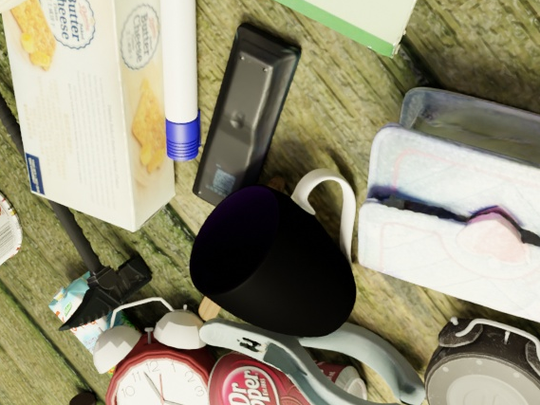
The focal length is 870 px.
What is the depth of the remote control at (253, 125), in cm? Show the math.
Edges: (270, 33), (213, 205)
Actual size parallel to the image plane ≈ 12.5 cm
Size in pixels = √((270 - 213)² + (205 - 33)²) = 181 px
Distance = focal length × actual size / size in pixels = 870 × 12.5 / 181 = 60.1 cm
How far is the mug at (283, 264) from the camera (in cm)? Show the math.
Edges: (314, 169), (314, 337)
Actual size parallel to the image plane ≈ 11.4 cm
Size in pixels = 337 - 169 = 168 px
Distance = focal length × actual size / size in pixels = 870 × 11.4 / 168 = 59.0 cm
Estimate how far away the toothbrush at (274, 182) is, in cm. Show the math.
Edges: (280, 175), (203, 319)
Actual size parallel to the image plane ≈ 12.4 cm
Size in pixels = √((280 - 203)² + (319 - 175)²) = 163 px
Distance = focal length × actual size / size in pixels = 870 × 12.4 / 163 = 66.2 cm
